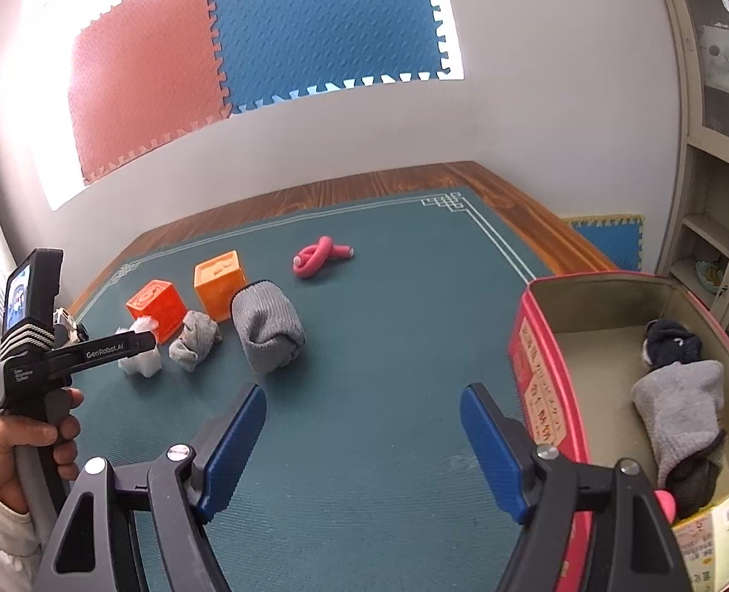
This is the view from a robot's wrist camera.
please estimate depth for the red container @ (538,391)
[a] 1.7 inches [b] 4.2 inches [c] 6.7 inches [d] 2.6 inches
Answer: c
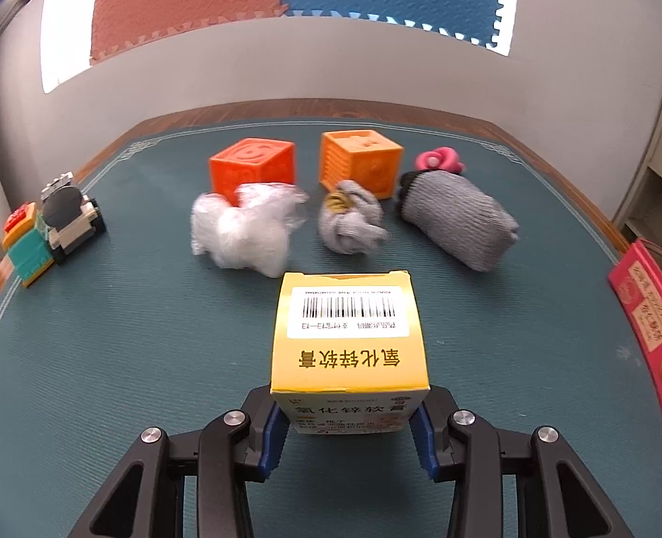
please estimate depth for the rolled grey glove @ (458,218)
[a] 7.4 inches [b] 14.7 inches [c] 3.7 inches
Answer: a
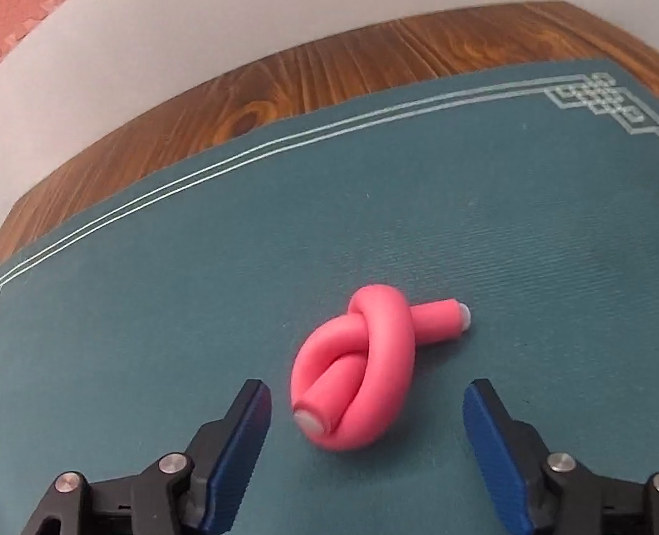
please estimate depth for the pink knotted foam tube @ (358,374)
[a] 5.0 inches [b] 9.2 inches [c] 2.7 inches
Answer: a
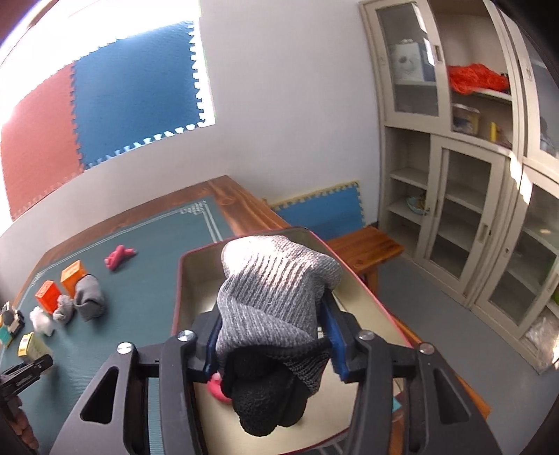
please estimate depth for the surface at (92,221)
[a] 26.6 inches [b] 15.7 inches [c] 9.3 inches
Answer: a
